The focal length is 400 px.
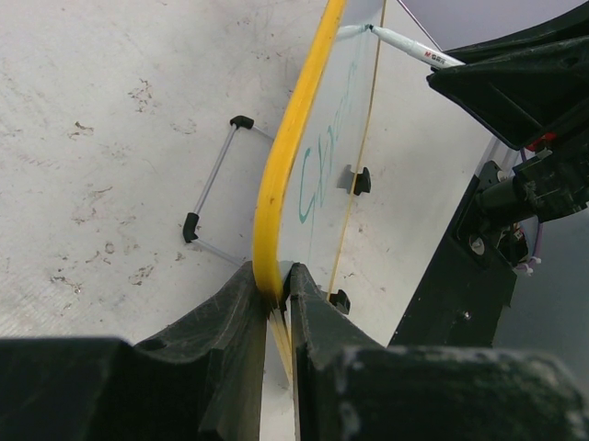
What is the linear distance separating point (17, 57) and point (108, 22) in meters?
0.094

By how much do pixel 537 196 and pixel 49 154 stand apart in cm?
52.9

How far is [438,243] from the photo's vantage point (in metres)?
0.517

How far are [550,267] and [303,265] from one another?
2.127ft

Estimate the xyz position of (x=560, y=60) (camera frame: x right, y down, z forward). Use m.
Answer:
(0.156, -0.095, 0.235)

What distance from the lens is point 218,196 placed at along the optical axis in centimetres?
37.9

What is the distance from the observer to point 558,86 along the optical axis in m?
0.245

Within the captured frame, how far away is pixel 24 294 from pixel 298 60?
398 millimetres

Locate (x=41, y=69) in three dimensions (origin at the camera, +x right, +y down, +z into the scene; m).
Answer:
(-0.217, -0.130, 0.337)

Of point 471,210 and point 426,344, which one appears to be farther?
point 471,210

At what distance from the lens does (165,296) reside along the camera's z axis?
1.056 ft

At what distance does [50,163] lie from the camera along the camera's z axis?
313mm

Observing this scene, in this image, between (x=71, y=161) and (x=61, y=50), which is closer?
(x=71, y=161)

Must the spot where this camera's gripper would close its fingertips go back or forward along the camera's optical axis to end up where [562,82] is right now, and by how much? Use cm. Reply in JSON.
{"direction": "forward", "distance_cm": 9.3}

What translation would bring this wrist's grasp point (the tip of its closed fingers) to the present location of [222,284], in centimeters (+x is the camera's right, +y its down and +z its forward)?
(-5.7, 3.8, 20.1)

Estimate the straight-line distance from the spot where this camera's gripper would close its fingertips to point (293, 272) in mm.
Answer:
21

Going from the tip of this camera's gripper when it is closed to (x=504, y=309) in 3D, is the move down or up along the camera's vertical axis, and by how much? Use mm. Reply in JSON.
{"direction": "down", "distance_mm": 102}

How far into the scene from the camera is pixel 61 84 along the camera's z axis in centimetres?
34.1

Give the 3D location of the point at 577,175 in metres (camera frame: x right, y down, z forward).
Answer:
(0.326, -0.051, 0.459)

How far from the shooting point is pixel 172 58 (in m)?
0.409

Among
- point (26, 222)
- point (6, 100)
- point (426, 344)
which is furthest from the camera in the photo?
point (426, 344)

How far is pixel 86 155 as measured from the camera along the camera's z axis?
33.0 centimetres

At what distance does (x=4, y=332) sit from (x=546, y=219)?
57.2 centimetres

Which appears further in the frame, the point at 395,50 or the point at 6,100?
the point at 395,50

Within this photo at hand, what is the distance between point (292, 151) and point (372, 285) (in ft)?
1.131

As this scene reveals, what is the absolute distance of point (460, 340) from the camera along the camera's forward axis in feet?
1.557

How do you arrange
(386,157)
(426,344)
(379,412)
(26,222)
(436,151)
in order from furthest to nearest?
1. (436,151)
2. (386,157)
3. (426,344)
4. (26,222)
5. (379,412)
